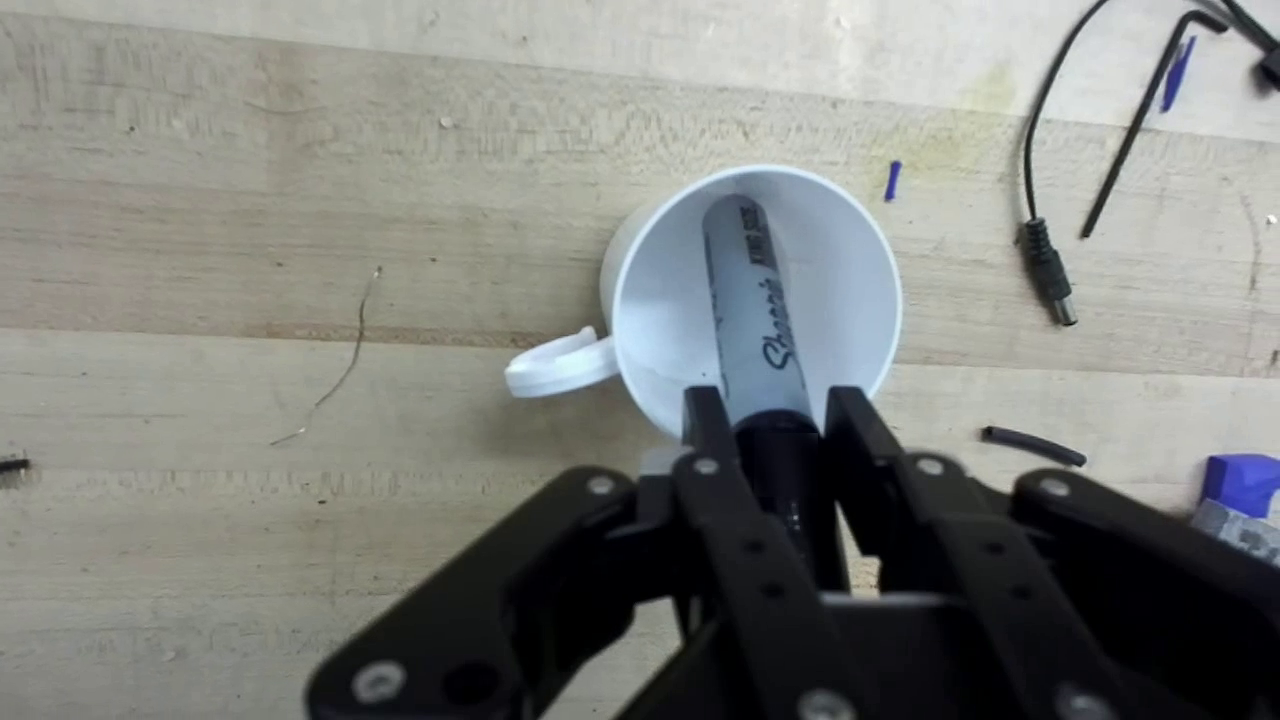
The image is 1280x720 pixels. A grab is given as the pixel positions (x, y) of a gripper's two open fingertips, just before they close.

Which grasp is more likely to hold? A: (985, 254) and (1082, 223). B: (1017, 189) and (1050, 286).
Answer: A

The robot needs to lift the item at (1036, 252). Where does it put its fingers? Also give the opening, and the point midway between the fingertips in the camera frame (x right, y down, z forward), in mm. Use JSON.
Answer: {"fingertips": [[994, 278], [1082, 238]], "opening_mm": 37, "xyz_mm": [148, -39, 275]}

